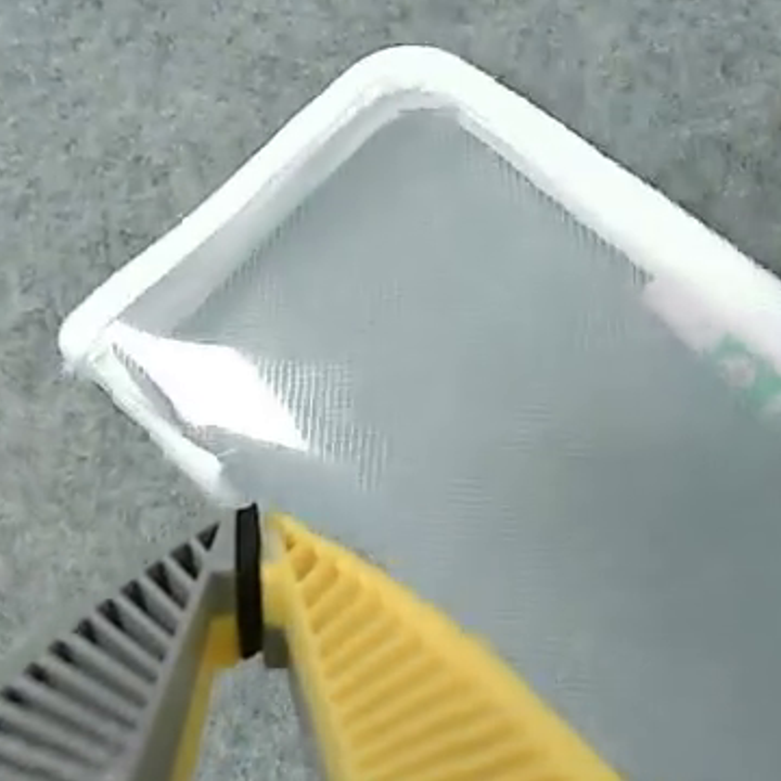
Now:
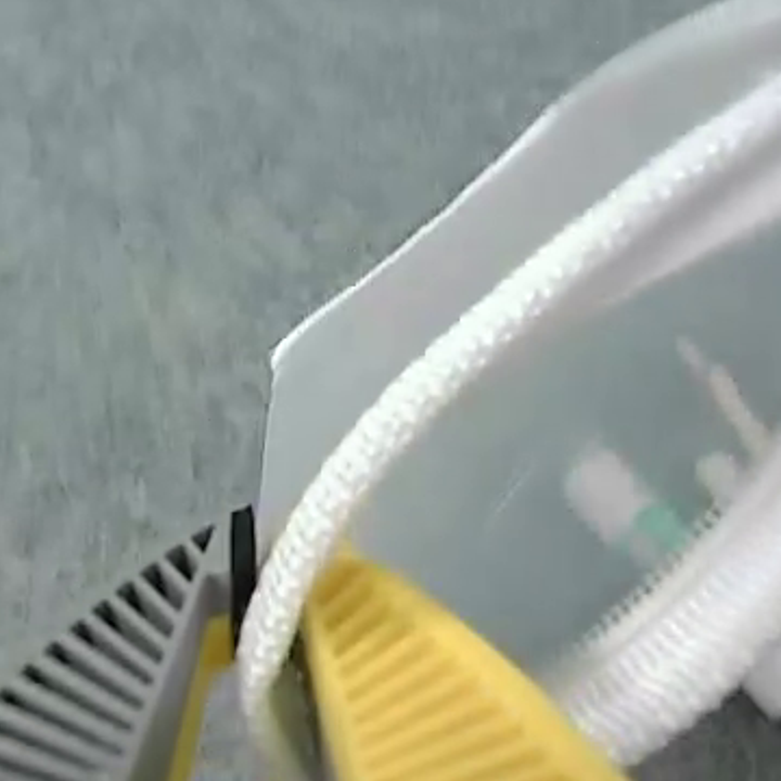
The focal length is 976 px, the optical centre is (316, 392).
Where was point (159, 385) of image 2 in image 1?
[158, 191]
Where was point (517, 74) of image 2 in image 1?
out of view
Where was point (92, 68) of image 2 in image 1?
out of view
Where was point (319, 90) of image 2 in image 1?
out of view
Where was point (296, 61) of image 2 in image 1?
out of view
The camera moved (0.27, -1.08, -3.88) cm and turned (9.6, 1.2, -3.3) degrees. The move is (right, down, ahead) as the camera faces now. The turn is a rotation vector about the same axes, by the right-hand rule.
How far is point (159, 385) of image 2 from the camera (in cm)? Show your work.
In image 1: (158, 191)
Lens distortion: small
Corrected for the turn = (158, 191) rotated by (-9.6, -1.2, 3.3) degrees = (147, 348)
Parallax in y = 348 − 385 = -37 px
Pixels from centre = 348 − 392 = -44 px
Depth = (focal length × move down − pixels from centre × move ahead) ÷ parallax = (976 × (-1.08) − (-44) × (-3.88)) ÷ (-37) = (-1054.08 − 170.72) ÷ (-37) = -1224.8 ÷ (-37) = 33.1 cm
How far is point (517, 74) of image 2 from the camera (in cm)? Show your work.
In image 1: out of view, so can't triangulate
Depth ≈ 38.6 cm
